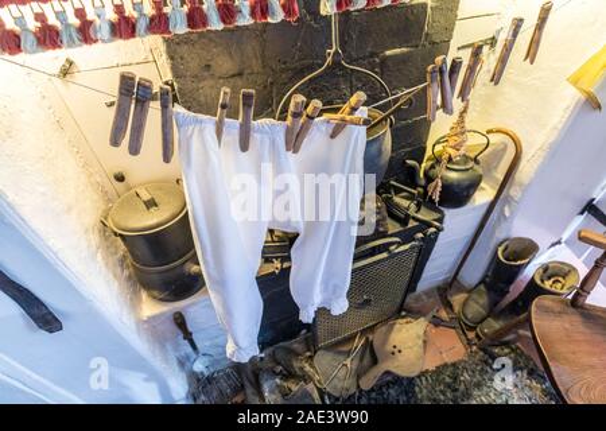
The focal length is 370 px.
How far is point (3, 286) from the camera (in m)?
0.818
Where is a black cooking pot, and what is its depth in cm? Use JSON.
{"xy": [152, 224], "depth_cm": 105.6}
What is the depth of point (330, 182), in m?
0.990
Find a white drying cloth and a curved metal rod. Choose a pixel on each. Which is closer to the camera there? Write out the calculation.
White drying cloth: at (256, 206), depth ~ 98.1 cm
Curved metal rod: at (494, 200), depth ~ 155.0 cm
Comparison: 98.1 < 155.0
Closer: white drying cloth
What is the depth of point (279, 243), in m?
1.210
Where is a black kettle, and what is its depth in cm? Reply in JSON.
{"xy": [453, 174], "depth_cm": 137.4}
